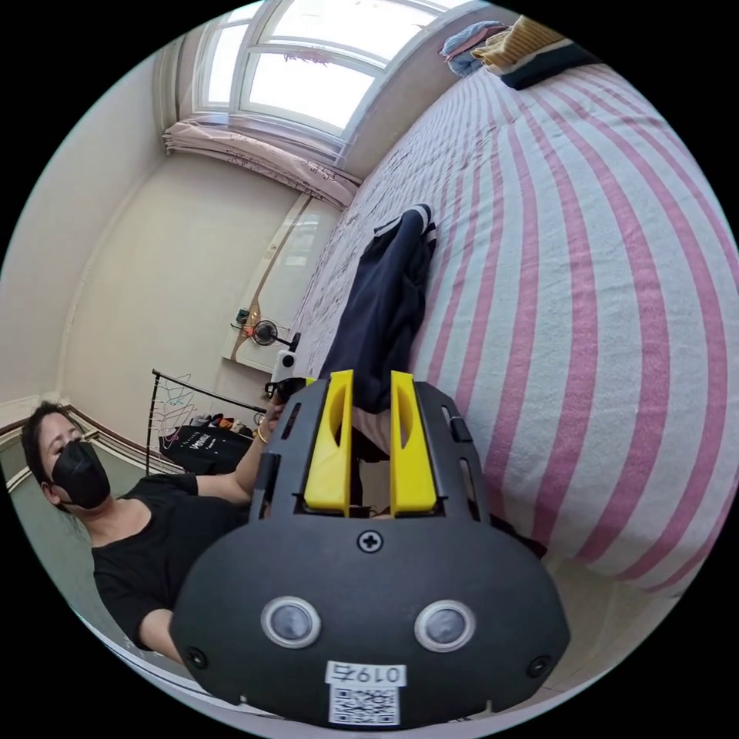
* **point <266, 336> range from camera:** 150 centimetres
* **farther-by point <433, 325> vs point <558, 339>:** 12 centimetres
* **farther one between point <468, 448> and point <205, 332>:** point <205, 332>
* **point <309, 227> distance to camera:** 204 centimetres
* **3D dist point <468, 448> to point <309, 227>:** 269 centimetres
